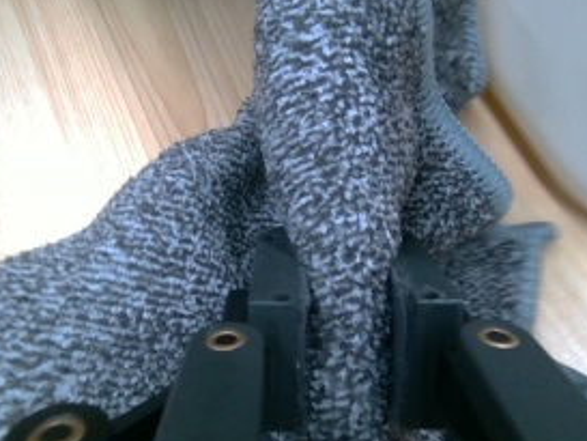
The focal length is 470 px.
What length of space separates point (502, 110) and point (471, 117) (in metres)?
0.012

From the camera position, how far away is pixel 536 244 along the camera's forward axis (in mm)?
113

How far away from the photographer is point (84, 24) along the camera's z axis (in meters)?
0.168

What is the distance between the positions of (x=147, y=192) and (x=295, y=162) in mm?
40

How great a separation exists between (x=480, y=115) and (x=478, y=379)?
109 mm

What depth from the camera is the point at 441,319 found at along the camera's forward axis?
7.3cm

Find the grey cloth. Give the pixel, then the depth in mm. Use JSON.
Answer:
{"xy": [336, 166], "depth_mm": 82}

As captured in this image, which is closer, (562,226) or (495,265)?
(495,265)

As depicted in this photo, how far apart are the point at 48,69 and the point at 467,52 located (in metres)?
0.137

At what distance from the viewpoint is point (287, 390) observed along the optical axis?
0.073m

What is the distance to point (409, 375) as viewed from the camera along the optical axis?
0.247 feet

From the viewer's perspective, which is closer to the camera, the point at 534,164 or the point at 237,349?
the point at 237,349

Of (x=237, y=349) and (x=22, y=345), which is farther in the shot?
(x=22, y=345)

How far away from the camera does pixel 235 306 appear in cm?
8.6

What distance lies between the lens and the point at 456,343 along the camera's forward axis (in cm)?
7.3

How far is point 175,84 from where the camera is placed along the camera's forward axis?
0.156 meters

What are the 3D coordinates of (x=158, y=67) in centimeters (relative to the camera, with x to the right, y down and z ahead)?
(-4.6, -5.2, 15.9)

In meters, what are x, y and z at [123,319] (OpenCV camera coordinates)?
(-0.033, 0.019, 0.090)
